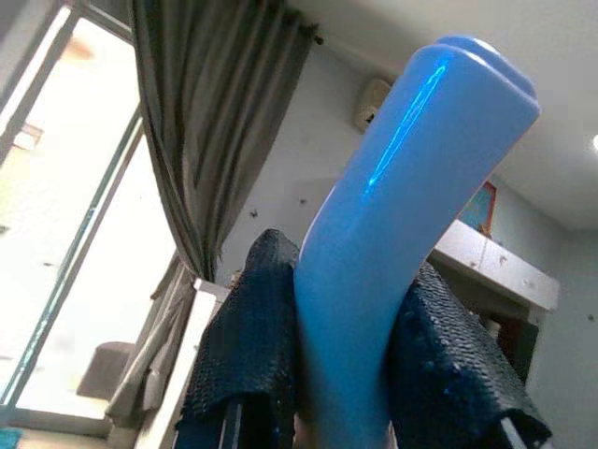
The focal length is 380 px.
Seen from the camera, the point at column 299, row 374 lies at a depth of 7.1 centimetres.
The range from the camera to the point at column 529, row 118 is 6.9 centimetres.
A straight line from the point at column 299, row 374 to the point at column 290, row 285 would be 1.7 centimetres long.
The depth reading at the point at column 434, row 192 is 6.7 centimetres.
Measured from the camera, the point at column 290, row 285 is 7.5 centimetres away.
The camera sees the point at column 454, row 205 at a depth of 7.0 centimetres.
